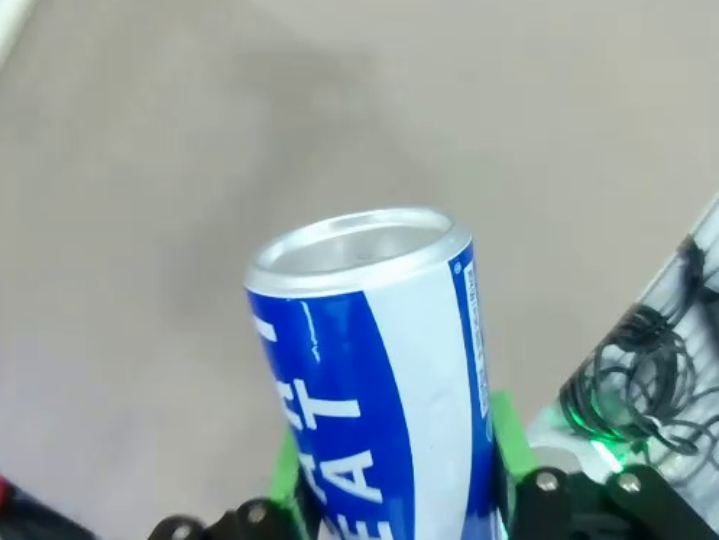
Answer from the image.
[request] Of the spot at pixel (550, 335) and the blue can at (373, 384), which is a longer way from the camera?
[reply] the spot at pixel (550, 335)
[request] How far away does the spot at pixel (583, 2) sit from the point where this was shot, in centimeters? No need to be exact.
[reply] 23 centimetres
[request] Estimate how far the spot at pixel (224, 283) lies from the blue can at (373, 384) in the physical scene. In centimeters, please. No need to be exact.
[reply] 18 centimetres
[request] Distance of the spot at pixel (129, 228) relative to the spot at pixel (459, 97), in centimeters? No need to be exact.
[reply] 17 centimetres
[request] Say how far the spot at pixel (550, 335) is from the spot at pixel (385, 15). In centimeters, please. No need to be exact.
[reply] 20 centimetres
[request] How far off is the spot at pixel (583, 2) from the spot at pixel (70, 161), in centimeters? No need to be exact.
[reply] 27 centimetres
[request] How far is the spot at pixel (129, 228) from me, looking through this camera, in centimeters? No need to be exact.
[reply] 24 centimetres
